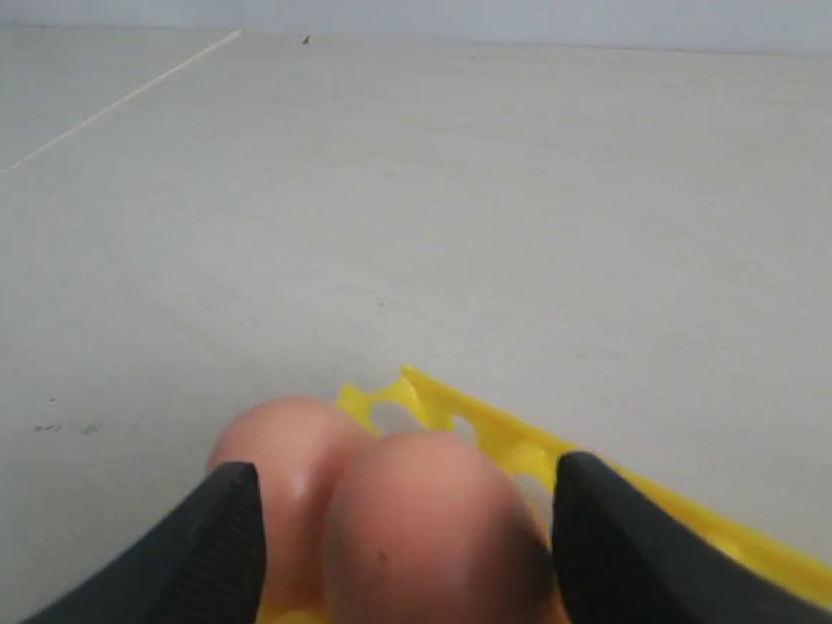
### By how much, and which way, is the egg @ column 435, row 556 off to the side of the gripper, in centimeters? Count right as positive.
+0.4

